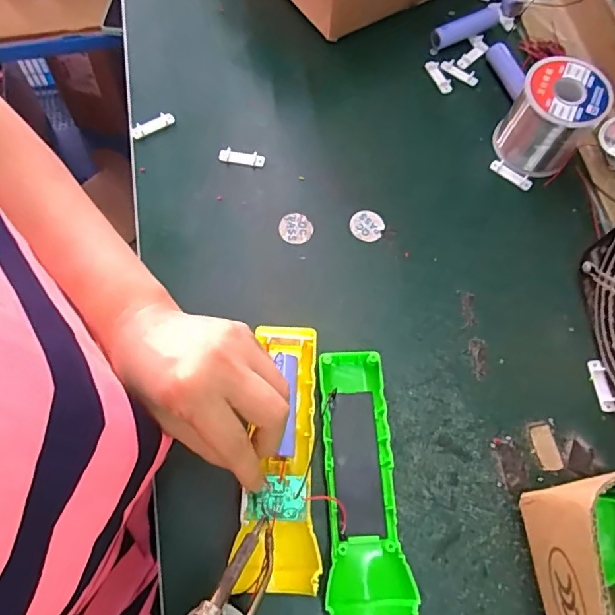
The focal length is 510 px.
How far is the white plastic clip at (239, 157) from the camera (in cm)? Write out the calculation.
Opposite edges: (218, 153), (265, 161)
Actual size ≈ 3.9 cm
Apparent size = √((265 − 218)² + (161 − 153)²) = 48 px
Distance from the camera = focal length × actual size / apparent size = 510 × 3.9 / 48 = 41.4 cm
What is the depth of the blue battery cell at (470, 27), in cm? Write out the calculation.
Opposite edges: (431, 42), (501, 12)
Actual size ≈ 7.2 cm
Apparent size = √((501 − 431)² + (42 − 12)²) = 76 px
Distance from the camera = focal length × actual size / apparent size = 510 × 7.2 / 76 = 48.3 cm
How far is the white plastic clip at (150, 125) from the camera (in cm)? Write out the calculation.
Opposite edges: (131, 135), (174, 116)
Actual size ≈ 4.0 cm
Apparent size = √((174 − 131)² + (135 − 116)²) = 47 px
Distance from the camera = focal length × actual size / apparent size = 510 × 4.0 / 47 = 43.4 cm
